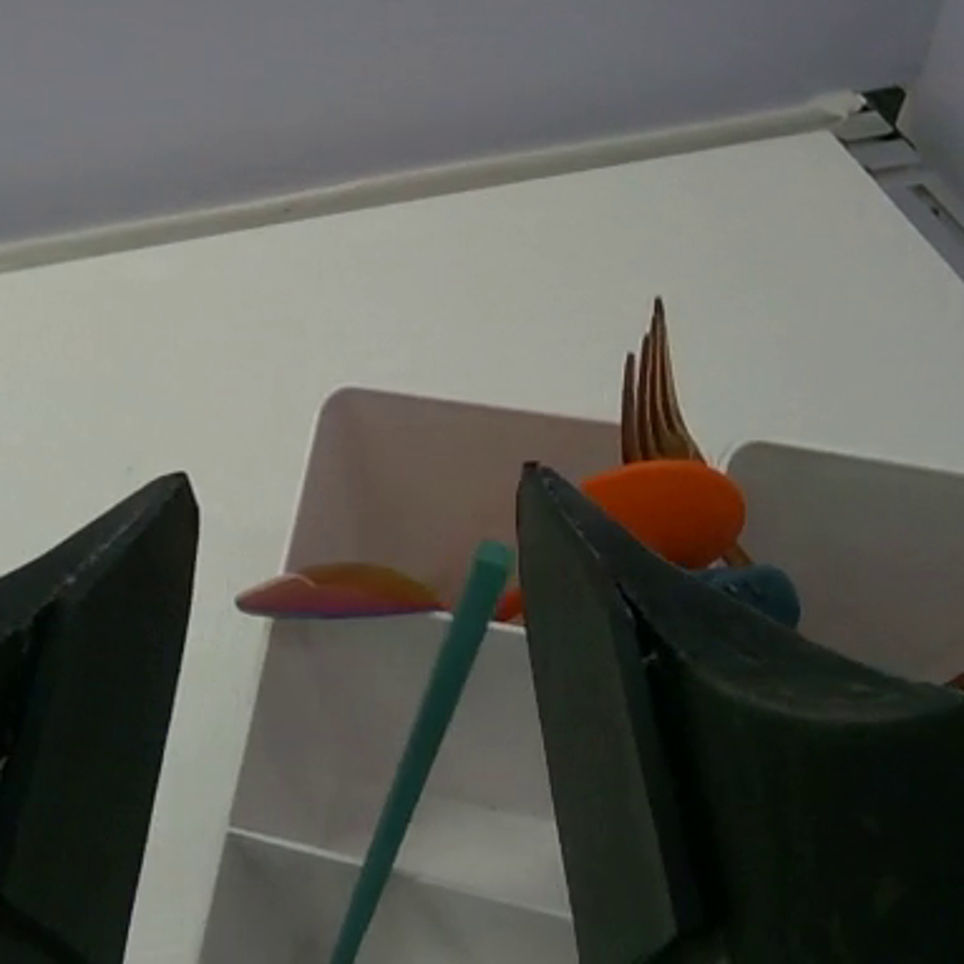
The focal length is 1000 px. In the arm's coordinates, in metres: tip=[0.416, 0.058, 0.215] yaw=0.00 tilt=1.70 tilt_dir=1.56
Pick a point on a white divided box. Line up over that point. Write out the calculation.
White divided box: pixel (338, 766)
Going straight down, the gripper lands at: (444, 933)
Error right in the image ≈ -0.018 m
Error up in the image ≈ 0.011 m
Image right, in the arm's axes = (cos(yaw), sin(yaw)) = (cos(0.00), sin(0.00)) = (1.000, 0.000)
Image up, in the arm's axes = (-sin(yaw), cos(yaw)) = (0.000, 1.000)
Move = error right · image right + error up · image up = -0.018 · (1.000, 0.000) + 0.011 · (0.000, 1.000) = (-0.018, 0.011) m
Goal = tip + move = (0.416, 0.058) + (-0.018, 0.011) = (0.398, 0.069) m
Length of the move = √((-0.018)² + 0.011²) = 0.021 m
Already lined up (within 0.02 m)? 0.021 ≥ 0.02, so no
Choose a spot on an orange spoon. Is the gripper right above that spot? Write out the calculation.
Orange spoon: pixel (668, 507)
Going straight down, the gripper lands at: (444, 933)
Error right in the image ≈ 0.057 m
Error up in the image ≈ 0.032 m
Image right, in the arm's axes = (cos(yaw), sin(yaw)) = (cos(0.00), sin(0.00)) = (1.000, 0.000)
Image up, in the arm's axes = (-sin(yaw), cos(yaw)) = (0.000, 1.000)
Move = error right · image right + error up · image up = 0.057 · (1.000, 0.000) + 0.032 · (0.000, 1.000) = (0.057, 0.032) m
Goal = tip + move = (0.416, 0.058) + (0.057, 0.032) = (0.473, 0.090) m
Length of the move = √(0.057² + 0.032²) = 0.065 m
Lined up (within 0.02 m)? 0.065 ≥ 0.02, so no
